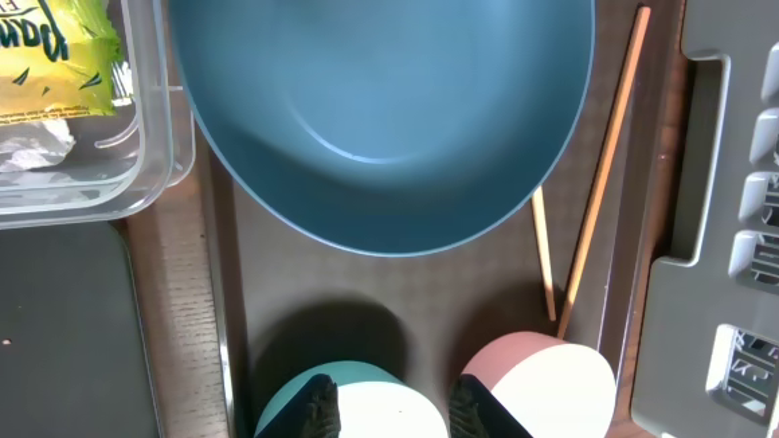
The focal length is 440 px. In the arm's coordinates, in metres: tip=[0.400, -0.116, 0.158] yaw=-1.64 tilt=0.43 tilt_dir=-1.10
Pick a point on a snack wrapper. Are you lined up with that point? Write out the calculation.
Snack wrapper: pixel (39, 46)
Going straight down, the gripper lands at: (279, 238)
Gap right in the image ~ -0.085 m
Gap up in the image ~ 0.086 m
Image right, in the arm's axes = (cos(yaw), sin(yaw)) = (cos(-1.64), sin(-1.64)) = (-0.069, -0.998)
Image up, in the arm's axes = (-sin(yaw), cos(yaw)) = (0.998, -0.069)
Move = gap right * image right + gap up * image up = -0.085 * (-0.069, -0.998) + 0.086 * (0.998, -0.069) = (0.092, 0.079) m
New position = tip + move = (0.400, -0.116) + (0.092, 0.079) = (0.492, -0.037) m
Length of the move = sqrt(0.092**2 + 0.079**2) = 0.121 m
Lined up (within 0.02 m)? 0.121 >= 0.02, so no
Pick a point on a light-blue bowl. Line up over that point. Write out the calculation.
Light-blue bowl: pixel (388, 108)
Going straight down, the gripper lands at: (279, 238)
Gap right in the image ~ 0.063 m
Gap up in the image ~ 0.072 m
Image right, in the arm's axes = (cos(yaw), sin(yaw)) = (cos(-1.64), sin(-1.64)) = (-0.069, -0.998)
Image up, in the arm's axes = (-sin(yaw), cos(yaw)) = (0.998, -0.069)
Move = gap right * image right + gap up * image up = 0.063 * (-0.069, -0.998) + 0.072 * (0.998, -0.069) = (0.068, -0.068) m
New position = tip + move = (0.400, -0.116) + (0.068, -0.068) = (0.468, -0.184) m
Length of the move = sqrt(0.068**2 + (-0.068)**2) = 0.096 m
Lined up before moving (within 0.02 m)? 0.096 >= 0.02, so no
